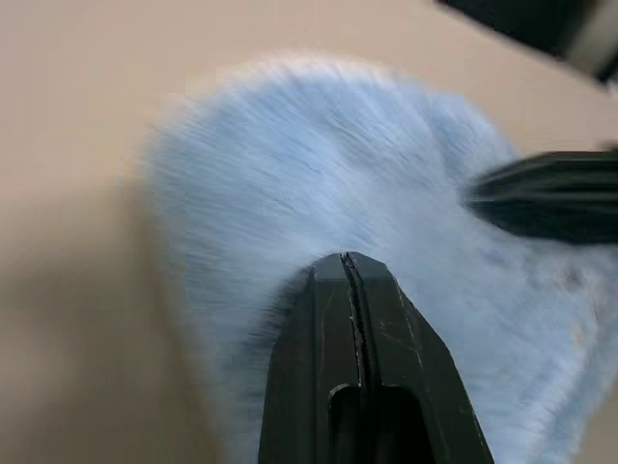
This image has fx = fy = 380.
**Question:** Does the camera see the surface at (395, 199) from a shorter distance than the surface at (276, 292)? True or false?
**Answer:** false

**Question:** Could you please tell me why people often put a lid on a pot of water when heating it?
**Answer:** A lid keeps the heat in, so the water boils sooner.

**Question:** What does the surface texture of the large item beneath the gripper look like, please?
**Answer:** Soft and fuzzy

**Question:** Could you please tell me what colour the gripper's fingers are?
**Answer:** Black

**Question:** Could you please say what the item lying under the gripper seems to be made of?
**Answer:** It seems to be made of a soft fabric.

